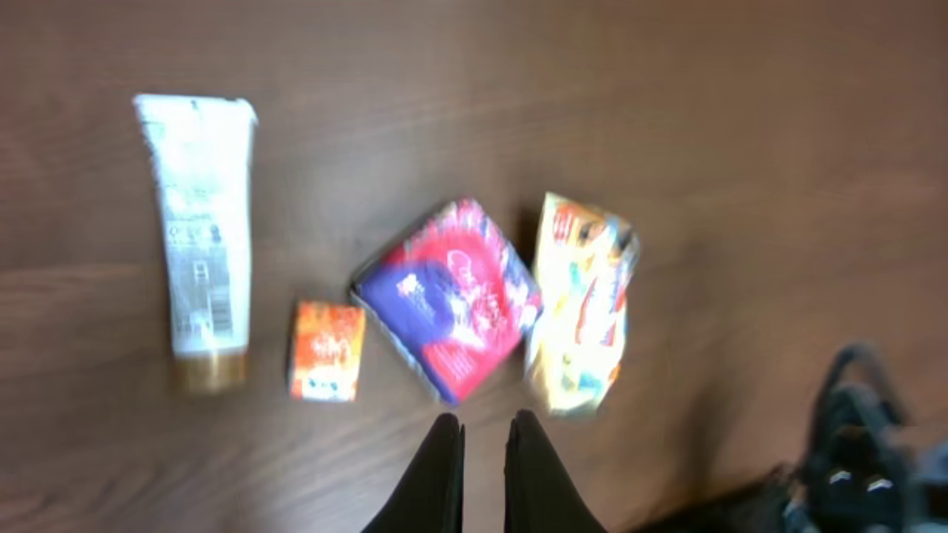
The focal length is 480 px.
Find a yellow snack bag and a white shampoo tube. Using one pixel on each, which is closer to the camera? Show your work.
Yellow snack bag: at (587, 242), depth ~ 42.5 cm
White shampoo tube: at (196, 128), depth ~ 33.2 cm
Compare the depths: 33.2 < 42.5
Closer: white shampoo tube
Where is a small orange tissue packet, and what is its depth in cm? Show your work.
Position in the image: (331, 324)
Edges: (320, 399), (332, 305)
Size in pixels = sqrt((332 - 320)**2 + (399 - 305)**2) = 95 px
Actual size ~ 7.6 cm
Distance from the camera = focal length * actual size / size in pixels = 480 * 7.6 / 95 = 38.4 cm
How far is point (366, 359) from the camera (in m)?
0.42
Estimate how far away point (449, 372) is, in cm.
39.0
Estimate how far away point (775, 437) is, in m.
0.62
